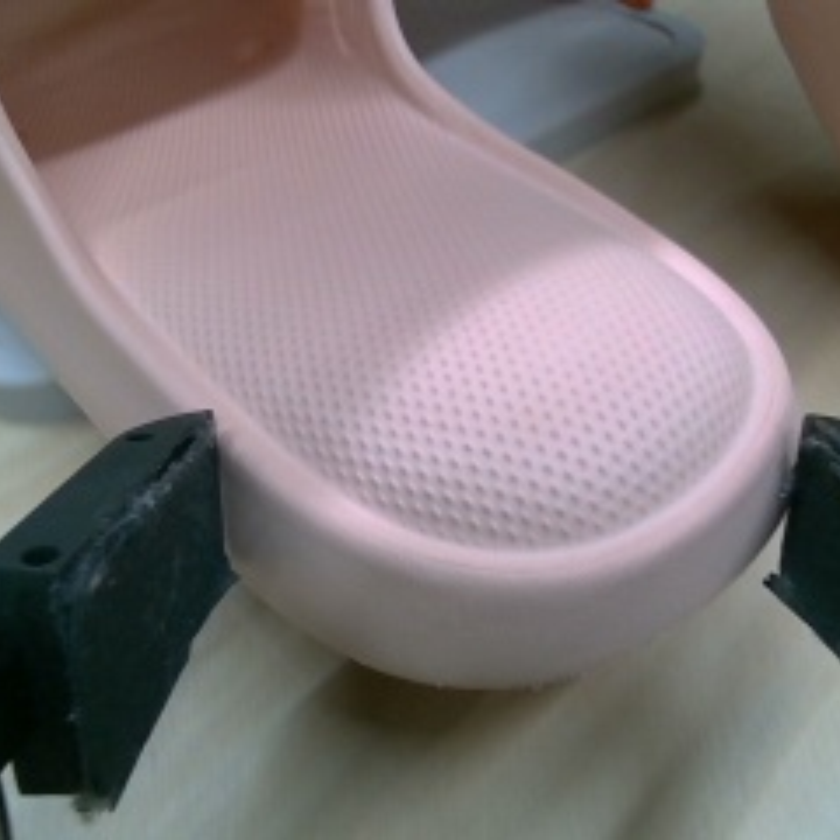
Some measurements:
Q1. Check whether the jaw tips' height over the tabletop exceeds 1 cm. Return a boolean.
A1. true

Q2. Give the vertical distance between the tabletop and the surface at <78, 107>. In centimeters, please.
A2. 2.8

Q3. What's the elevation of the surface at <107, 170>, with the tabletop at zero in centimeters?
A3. 2.5

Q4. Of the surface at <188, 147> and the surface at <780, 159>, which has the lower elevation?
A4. surface at <780, 159>

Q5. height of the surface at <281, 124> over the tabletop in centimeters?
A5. 2.9

